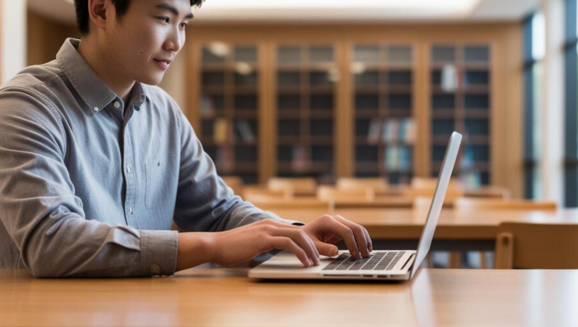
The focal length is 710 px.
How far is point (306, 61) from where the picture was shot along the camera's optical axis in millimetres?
9279

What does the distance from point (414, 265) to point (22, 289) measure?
0.57m

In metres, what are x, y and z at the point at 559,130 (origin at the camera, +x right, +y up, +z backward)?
(2.95, 0.36, -7.71)

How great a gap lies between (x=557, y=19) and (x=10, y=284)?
298 inches

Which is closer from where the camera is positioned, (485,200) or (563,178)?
(485,200)

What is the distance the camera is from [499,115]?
9.06m

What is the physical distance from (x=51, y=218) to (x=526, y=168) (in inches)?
336

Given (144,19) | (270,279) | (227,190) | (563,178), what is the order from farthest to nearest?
(563,178) → (227,190) → (144,19) → (270,279)

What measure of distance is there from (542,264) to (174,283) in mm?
1538

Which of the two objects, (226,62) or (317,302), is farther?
(226,62)

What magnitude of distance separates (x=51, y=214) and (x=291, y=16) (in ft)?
26.1

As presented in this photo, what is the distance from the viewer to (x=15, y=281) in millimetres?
1076

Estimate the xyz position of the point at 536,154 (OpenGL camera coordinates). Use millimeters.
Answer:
(3016, 106, -8611)

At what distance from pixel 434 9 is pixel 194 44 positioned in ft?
10.1

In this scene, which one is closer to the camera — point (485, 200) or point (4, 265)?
point (4, 265)

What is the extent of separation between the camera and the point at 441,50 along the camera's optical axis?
29.7 ft

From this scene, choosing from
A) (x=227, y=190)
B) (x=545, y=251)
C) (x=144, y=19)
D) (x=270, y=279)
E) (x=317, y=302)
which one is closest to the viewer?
(x=317, y=302)

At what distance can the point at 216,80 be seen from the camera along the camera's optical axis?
9.33 metres

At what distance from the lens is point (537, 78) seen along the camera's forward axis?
28.2 ft

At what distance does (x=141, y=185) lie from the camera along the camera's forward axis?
1.47 m

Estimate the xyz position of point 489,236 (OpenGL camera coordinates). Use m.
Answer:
(0.69, -0.25, -2.43)

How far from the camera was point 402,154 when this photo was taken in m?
9.24

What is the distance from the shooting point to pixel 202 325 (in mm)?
777
